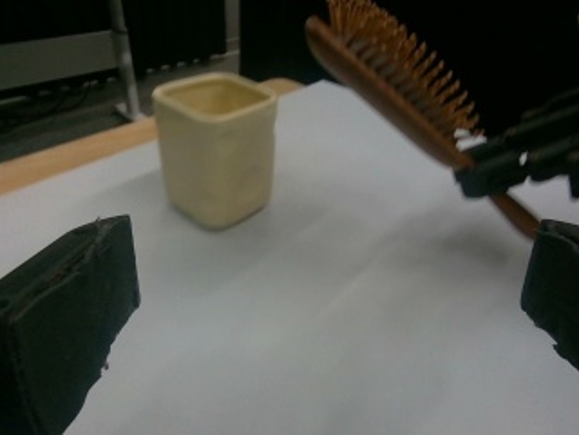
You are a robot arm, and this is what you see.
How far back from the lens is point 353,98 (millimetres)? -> 631
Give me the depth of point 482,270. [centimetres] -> 34.1
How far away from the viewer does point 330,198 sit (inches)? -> 16.2
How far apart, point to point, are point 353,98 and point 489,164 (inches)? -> 15.9
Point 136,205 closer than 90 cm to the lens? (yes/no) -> yes
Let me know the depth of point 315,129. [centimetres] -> 53.5
